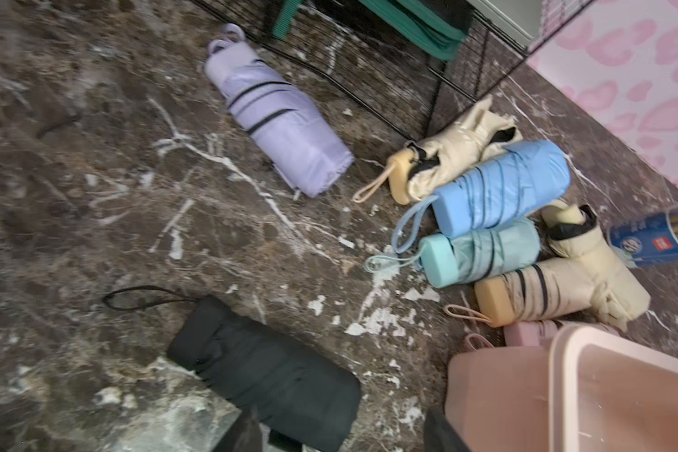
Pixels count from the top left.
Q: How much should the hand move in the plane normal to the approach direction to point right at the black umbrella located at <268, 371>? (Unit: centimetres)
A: 5.8 centimeters left and 10.1 centimeters down
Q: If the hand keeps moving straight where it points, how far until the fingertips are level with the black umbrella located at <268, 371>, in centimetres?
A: approx. 11.4 centimeters
